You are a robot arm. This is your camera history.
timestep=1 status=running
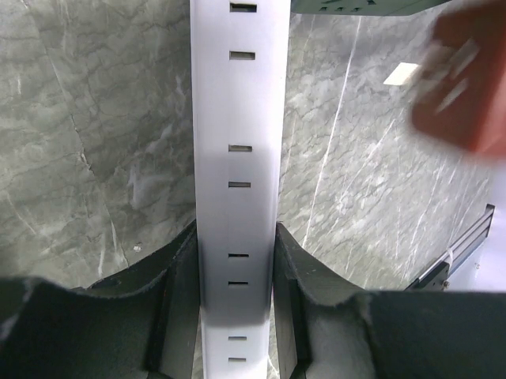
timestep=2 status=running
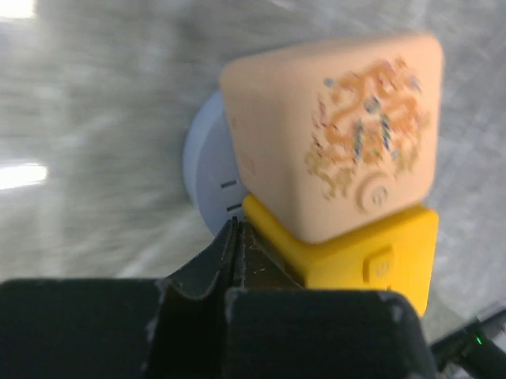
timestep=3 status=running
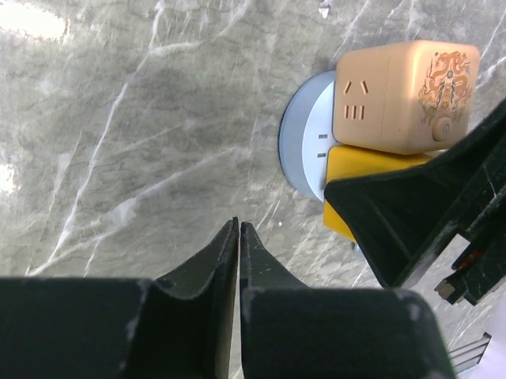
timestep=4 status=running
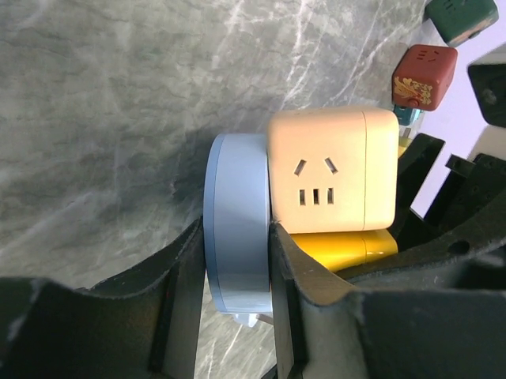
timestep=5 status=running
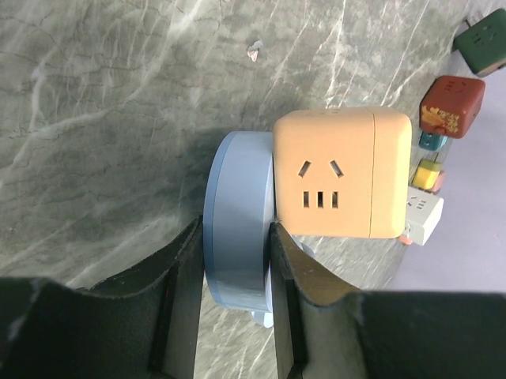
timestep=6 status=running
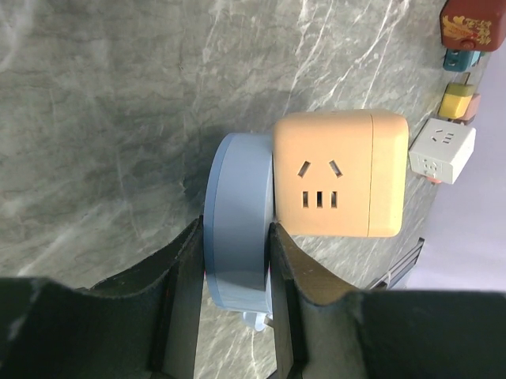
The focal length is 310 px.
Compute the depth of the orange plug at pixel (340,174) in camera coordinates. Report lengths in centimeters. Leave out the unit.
13.4

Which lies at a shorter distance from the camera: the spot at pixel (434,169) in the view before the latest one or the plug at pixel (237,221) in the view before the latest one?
plug at pixel (237,221) in the view before the latest one

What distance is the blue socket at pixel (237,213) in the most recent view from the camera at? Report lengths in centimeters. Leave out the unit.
13.2

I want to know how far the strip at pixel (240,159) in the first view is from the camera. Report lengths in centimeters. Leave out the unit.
10.5

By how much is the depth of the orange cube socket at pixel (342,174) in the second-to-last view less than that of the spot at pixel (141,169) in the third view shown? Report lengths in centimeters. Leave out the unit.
5.2

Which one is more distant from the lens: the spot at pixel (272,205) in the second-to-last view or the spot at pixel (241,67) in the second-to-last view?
spot at pixel (241,67) in the second-to-last view

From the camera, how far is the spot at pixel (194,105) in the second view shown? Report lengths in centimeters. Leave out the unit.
15.2

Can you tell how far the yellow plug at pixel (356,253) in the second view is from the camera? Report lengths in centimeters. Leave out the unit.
10.5

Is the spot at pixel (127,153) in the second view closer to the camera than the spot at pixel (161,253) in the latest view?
No

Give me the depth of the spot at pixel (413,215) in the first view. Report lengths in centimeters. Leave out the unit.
37.7

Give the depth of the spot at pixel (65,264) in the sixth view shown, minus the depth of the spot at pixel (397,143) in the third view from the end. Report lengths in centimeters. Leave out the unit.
2.5

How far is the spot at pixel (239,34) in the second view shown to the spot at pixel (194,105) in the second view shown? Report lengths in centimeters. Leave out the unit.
4.0

